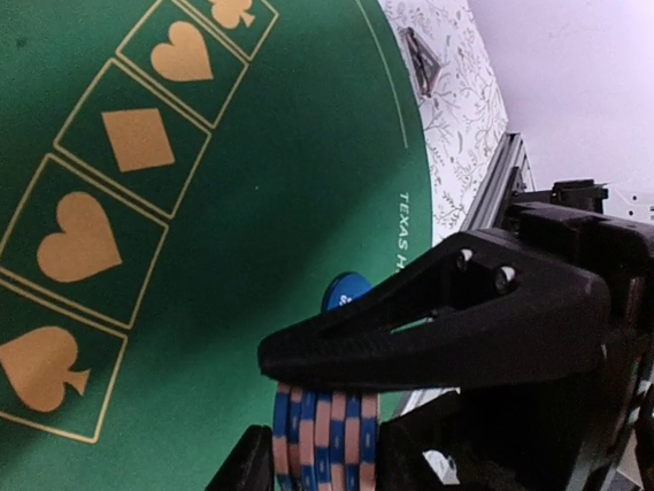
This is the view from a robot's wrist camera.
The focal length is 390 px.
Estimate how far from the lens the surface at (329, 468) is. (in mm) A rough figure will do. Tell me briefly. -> Around 75 millimeters.
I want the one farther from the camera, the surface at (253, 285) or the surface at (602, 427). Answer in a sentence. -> The surface at (253, 285) is further.
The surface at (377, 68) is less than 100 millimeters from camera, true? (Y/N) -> N
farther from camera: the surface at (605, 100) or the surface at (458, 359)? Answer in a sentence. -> The surface at (605, 100) is further away.
